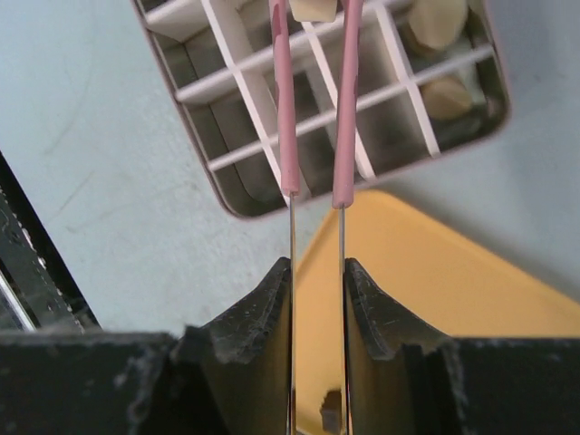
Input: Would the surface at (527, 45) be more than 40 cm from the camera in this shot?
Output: no
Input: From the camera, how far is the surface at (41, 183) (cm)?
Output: approx. 34.4 cm
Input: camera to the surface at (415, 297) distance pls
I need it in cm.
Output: approx. 29.9 cm
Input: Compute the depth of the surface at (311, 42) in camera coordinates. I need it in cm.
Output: approx. 21.9 cm
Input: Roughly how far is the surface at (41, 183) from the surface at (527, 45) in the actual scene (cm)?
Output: approx. 38.6 cm
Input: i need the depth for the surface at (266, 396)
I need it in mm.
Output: approx. 83 mm
